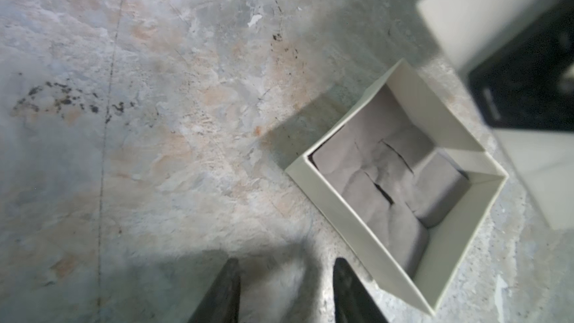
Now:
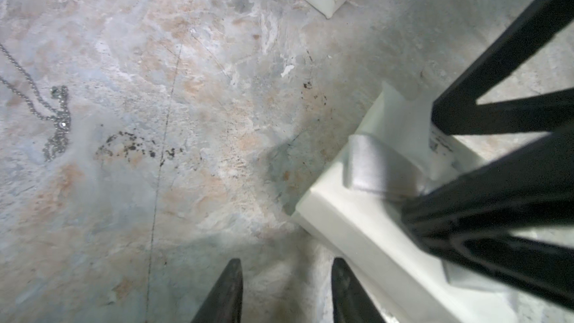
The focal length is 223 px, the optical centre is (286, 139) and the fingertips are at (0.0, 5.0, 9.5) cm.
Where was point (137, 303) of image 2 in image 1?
[85, 280]
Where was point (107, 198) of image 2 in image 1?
[35, 162]
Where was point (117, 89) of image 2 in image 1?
[39, 30]
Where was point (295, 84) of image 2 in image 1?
[263, 35]
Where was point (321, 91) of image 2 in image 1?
[291, 44]
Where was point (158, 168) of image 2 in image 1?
[103, 126]
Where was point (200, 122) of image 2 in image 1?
[154, 73]
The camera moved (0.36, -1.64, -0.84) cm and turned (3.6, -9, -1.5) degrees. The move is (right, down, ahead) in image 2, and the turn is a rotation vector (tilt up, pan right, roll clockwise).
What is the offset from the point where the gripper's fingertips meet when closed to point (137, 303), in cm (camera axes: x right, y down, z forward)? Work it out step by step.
Same point in image 1: (85, 280)
Lens distortion: small
With the camera's turn undone = (85, 280) rotated by (-3.6, 9, 1.5) degrees = (132, 277)
Parallax in y = 277 - 303 = -26 px
Pixels from centre = 277 - 139 = 138 px
Depth = (focal length × move down - pixels from centre × move ahead) / parallax = (223 × (-1.64) - 138 × (-0.84)) / (-26) = (-365.72 - (-115.92)) / (-26) = -249.8 / (-26) = 9.6 cm
Right of the camera ≈ -6.5 cm
Down from the camera ≈ 6.6 cm
Offset = (right, down, depth) - fingertips = (-6.5, 6.6, 9.6) - (0.0, 5.0, 9.5) = (-6.5, 1.6, 0.1) cm
If I closed now, would that point be between the fingertips? no
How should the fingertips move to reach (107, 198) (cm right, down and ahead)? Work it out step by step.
Same point in image 1: (35, 162)
Lens distortion: small
With the camera's turn undone = (35, 162) rotated by (-3.6, 9, 1.5) degrees = (101, 167)
Parallax in y = 167 - 198 = -31 px
Pixels from centre = 167 - 139 = 28 px
Depth = (focal length × move down - pixels from centre × move ahead) / parallax = (223 × (-1.64) - 28 × (-0.84)) / (-31) = (-365.72 - (-23.52)) / (-31) = -342.2 / (-31) = 11.0 cm
Right of the camera ≈ -8.8 cm
Down from the camera ≈ 2.7 cm
Offset = (right, down, depth) - fingertips = (-8.8, 2.7, 11.0) - (0.0, 5.0, 9.5) = (-8.8, -2.3, 1.5) cm
If I closed now, would that point be between the fingertips? no
